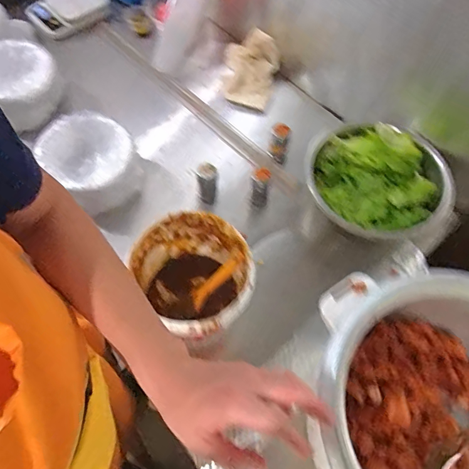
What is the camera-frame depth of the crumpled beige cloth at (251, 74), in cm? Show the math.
Edges: (255, 27), (255, 110)
Real span parallel to the image plane: about 20.1 cm
Apparent span = 110 - 27 = 83 px
Focal length: about 410 px
Depth = focal length * real span / apparent span = 410 * 20.1 / 83 = 99.3 cm
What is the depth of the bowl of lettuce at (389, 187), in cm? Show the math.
Edges: (305, 182), (454, 182)
Real span parallel to the image plane: about 29.8 cm
Apparent span = 454 - 305 = 149 px
Depth = focal length * real span / apparent span = 410 * 29.8 / 149 = 82.0 cm
